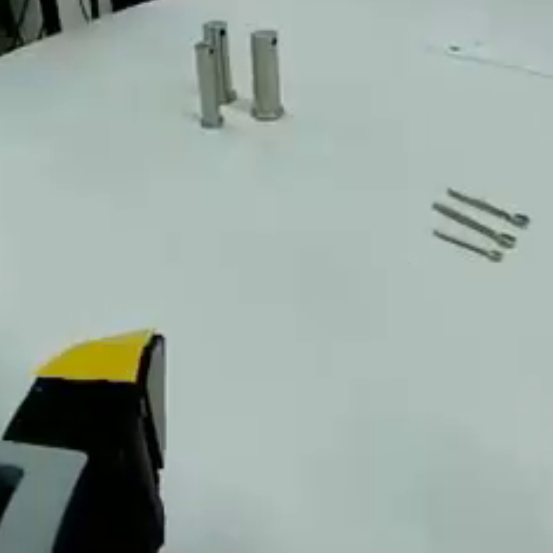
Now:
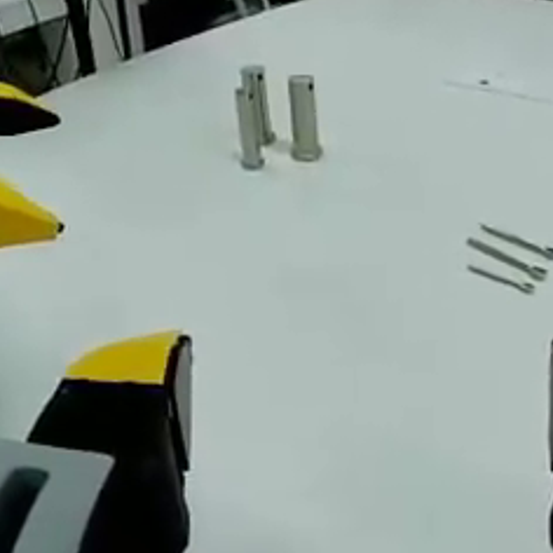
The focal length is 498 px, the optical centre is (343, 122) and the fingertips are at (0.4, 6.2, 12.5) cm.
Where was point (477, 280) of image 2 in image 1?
[443, 246]
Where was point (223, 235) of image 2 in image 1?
[178, 196]
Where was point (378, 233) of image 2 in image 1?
[340, 196]
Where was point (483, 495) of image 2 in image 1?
[457, 478]
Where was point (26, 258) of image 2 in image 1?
out of view
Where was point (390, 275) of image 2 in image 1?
[352, 240]
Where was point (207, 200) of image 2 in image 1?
[161, 162]
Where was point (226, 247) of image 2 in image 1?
[180, 209]
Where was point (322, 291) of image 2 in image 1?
[280, 257]
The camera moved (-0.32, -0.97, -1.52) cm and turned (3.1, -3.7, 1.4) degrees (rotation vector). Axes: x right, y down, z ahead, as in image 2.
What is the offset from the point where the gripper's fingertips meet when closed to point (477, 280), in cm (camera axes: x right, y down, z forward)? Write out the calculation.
Same point in image 1: (443, 246)
Lens distortion: too large to triangulate
Estimated depth ≈ 25.3 cm
Right of the camera ≈ 7.2 cm
Down from the camera ≈ 8.5 cm
From the fingertips = (right, down, depth) − fingertips = (7.2, 8.5, 25.3) − (0.4, 6.2, 12.5) = (6.8, 2.3, 12.8) cm
Would closing now pinch that exact spot? no
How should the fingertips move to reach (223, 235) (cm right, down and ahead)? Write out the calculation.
Same point in image 1: (178, 196)
Lens distortion: too large to triangulate
Estimated depth ≈ 29.8 cm
Right of the camera ≈ -7.5 cm
Down from the camera ≈ 7.0 cm
From the fingertips = (right, down, depth) − fingertips = (-7.5, 7.0, 29.8) − (0.4, 6.2, 12.5) = (-7.9, 0.8, 17.3) cm
Would closing now pinch that exact spot? no
